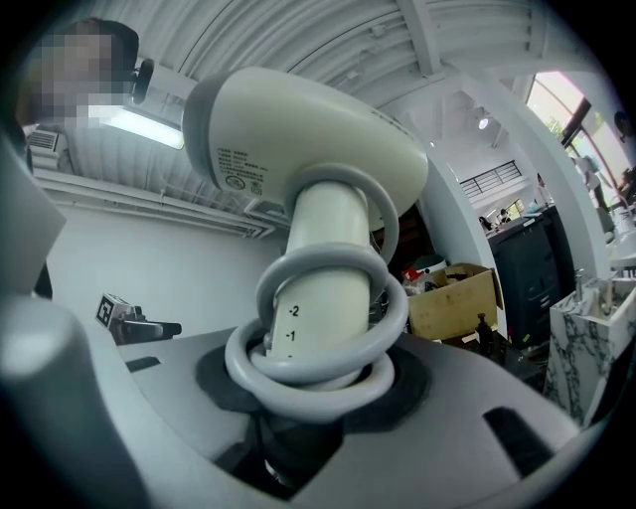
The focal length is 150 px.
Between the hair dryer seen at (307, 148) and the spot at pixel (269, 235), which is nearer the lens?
The hair dryer seen at (307, 148).
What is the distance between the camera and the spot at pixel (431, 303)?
69 centimetres.
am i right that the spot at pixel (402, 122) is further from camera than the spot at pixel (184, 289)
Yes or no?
No.
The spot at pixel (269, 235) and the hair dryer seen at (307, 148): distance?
318 centimetres.
